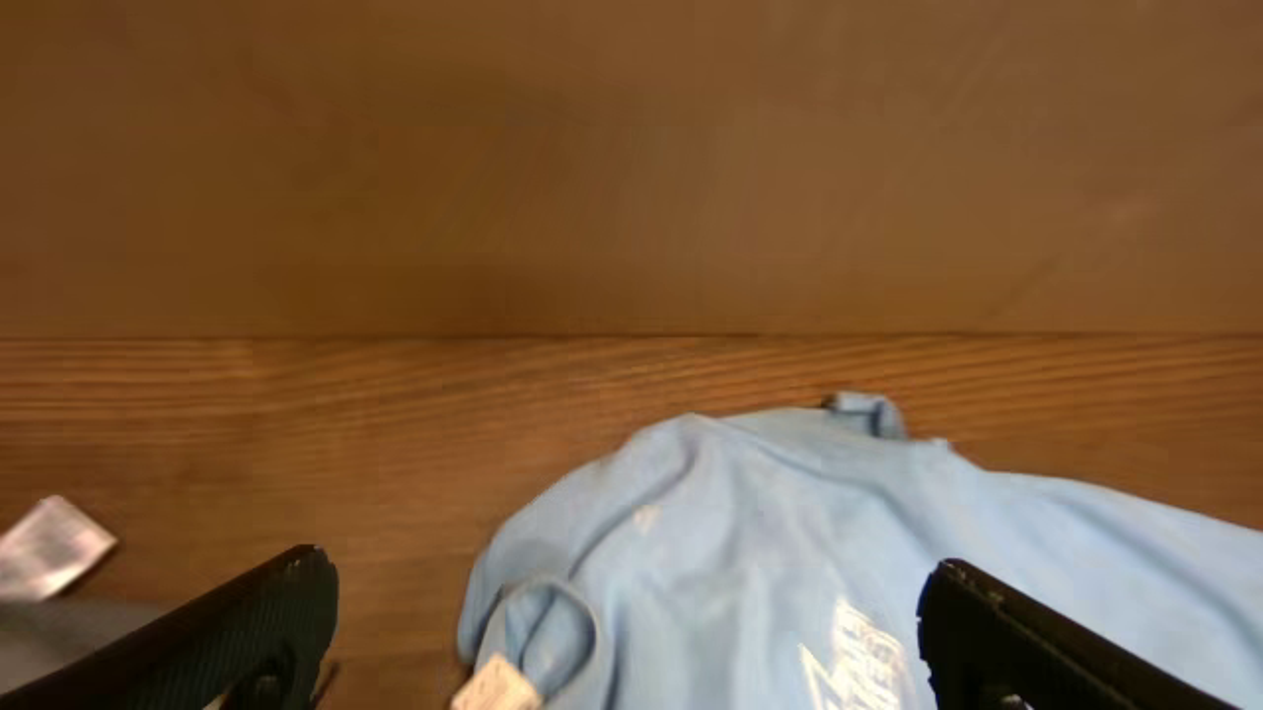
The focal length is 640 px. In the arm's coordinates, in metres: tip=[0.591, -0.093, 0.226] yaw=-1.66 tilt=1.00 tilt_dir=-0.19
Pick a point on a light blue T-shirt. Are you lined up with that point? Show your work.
Light blue T-shirt: at (699, 582)
Where the gripper would land if it went straight down: (548, 684)
Error right in the picture ~ 0.072 m
Error up in the picture ~ 0.047 m
Picture right, in the arm's axes = (cos(yaw), sin(yaw)) = (cos(-1.66), sin(-1.66)) = (-0.089, -0.996)
Picture up, in the arm's axes = (-sin(yaw), cos(yaw)) = (0.996, -0.089)
Move = error right * picture right + error up * picture up = 0.072 * (-0.089, -0.996) + 0.047 * (0.996, -0.089) = (0.040, -0.076) m
Goal = tip + move = (0.591, -0.093) + (0.040, -0.076) = (0.631, -0.169) m
Distance to move = sqrt(0.040**2 + (-0.076)**2) = 0.086 m
Lined up (within 0.02 m)? 0.086 >= 0.02, so no
